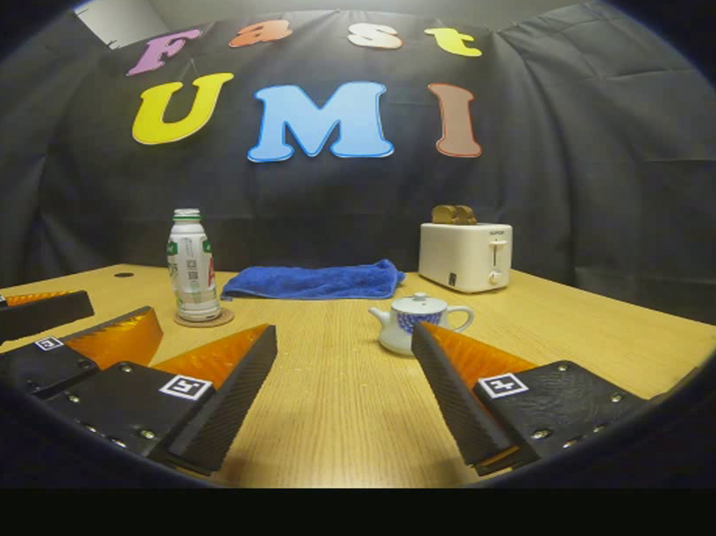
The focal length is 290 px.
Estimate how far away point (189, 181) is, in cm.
68.4
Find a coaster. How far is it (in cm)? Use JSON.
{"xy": [226, 315], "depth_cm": 40.2}
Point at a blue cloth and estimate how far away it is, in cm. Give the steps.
Location: (366, 280)
Endpoints: (228, 281), (403, 278)
Apparent size = √((403 − 228)² + (281 − 278)²) = 175 px
Actual size ≈ 33.7 cm
Distance from the camera = focal length × actual size ÷ apparent size = 290 × 33.7 ÷ 175 = 55.8 cm
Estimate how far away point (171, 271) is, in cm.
35.8
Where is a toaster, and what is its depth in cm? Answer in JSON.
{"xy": [464, 250], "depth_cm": 47.5}
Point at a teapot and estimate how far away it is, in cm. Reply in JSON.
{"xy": [417, 309], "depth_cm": 27.2}
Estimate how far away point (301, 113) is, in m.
0.650
